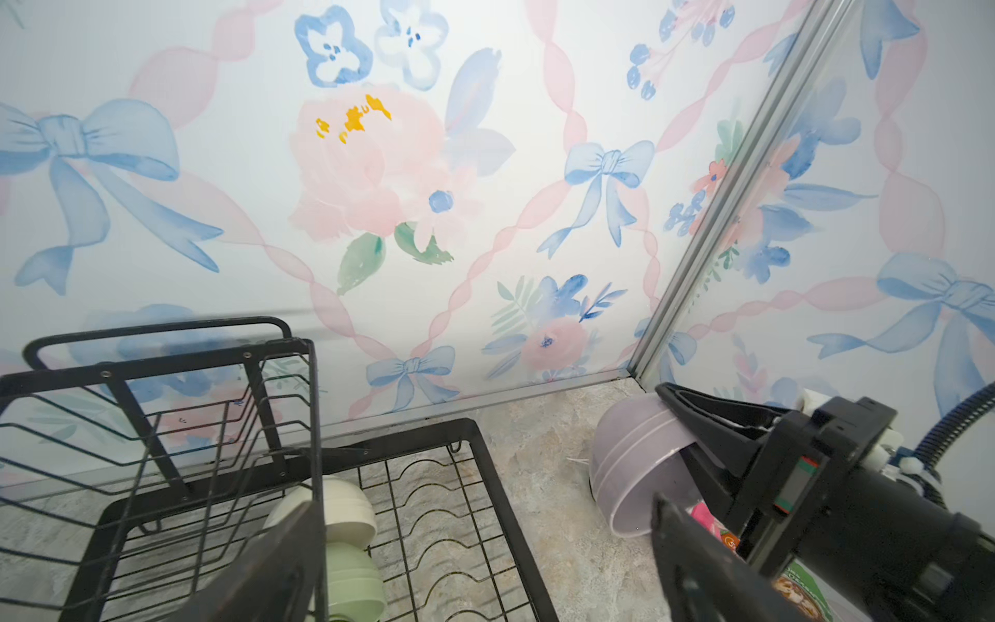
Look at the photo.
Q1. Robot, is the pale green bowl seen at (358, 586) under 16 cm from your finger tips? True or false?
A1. False

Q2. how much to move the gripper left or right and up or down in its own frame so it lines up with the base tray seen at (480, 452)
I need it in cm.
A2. 1.4 cm left, then 29.5 cm down

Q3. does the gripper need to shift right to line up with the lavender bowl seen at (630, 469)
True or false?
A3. True

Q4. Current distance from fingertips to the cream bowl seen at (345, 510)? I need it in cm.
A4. 32.0 cm

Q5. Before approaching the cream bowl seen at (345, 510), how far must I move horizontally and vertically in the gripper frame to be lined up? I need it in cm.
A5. 14.5 cm left, then 23.2 cm down

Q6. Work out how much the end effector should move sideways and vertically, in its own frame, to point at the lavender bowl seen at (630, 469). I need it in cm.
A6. 9.2 cm right, then 9.8 cm down

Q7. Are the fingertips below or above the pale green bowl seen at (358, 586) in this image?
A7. Above

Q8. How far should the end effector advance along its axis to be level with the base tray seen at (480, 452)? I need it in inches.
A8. 11.7 in

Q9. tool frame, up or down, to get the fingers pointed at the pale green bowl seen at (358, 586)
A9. Down

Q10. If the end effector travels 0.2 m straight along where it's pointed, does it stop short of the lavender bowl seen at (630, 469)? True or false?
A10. False

